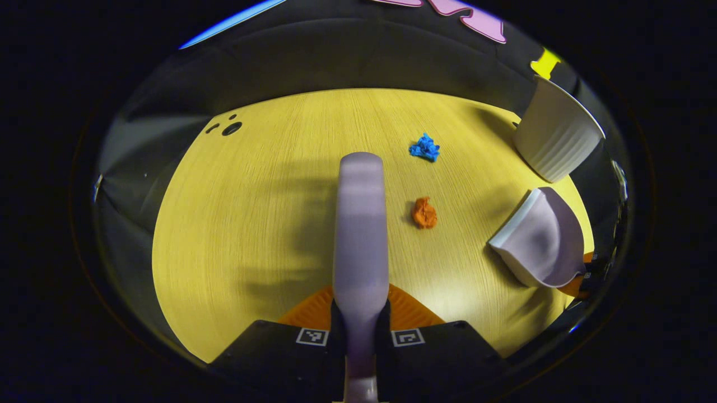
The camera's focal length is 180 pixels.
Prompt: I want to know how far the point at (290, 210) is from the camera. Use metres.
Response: Depth: 0.214 metres.

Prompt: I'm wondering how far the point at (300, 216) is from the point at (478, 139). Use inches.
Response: It comes to 14.8 inches.

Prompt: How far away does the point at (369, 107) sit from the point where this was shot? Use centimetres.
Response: 32.6 centimetres, roughly.

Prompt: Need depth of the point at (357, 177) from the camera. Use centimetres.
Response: It's roughly 13.3 centimetres from the lens.

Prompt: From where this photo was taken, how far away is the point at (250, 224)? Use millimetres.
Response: 205 millimetres, roughly.

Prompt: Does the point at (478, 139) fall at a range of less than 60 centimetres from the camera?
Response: yes

